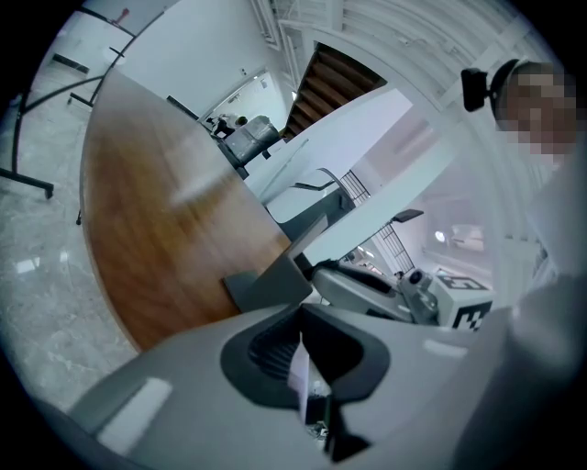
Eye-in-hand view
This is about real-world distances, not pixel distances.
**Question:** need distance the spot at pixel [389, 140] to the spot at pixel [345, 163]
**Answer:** I'd say 3.08m.

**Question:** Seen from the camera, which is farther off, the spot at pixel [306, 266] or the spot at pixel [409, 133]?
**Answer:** The spot at pixel [409, 133] is further away.

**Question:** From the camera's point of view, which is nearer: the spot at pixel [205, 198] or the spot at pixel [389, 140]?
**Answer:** The spot at pixel [205, 198] is closer.

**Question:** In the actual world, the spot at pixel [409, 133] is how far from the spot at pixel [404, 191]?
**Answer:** I'd say 4.89m.

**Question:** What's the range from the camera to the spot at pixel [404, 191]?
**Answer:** Its depth is about 0.85m.

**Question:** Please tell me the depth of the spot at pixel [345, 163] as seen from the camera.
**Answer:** Roughly 2.79m.

